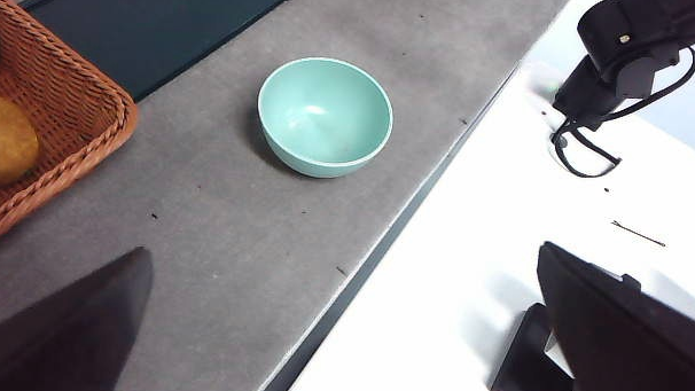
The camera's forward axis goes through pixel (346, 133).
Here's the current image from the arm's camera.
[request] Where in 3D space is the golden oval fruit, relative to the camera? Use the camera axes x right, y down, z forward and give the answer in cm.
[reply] [-24.9, 0.4, 37.6]
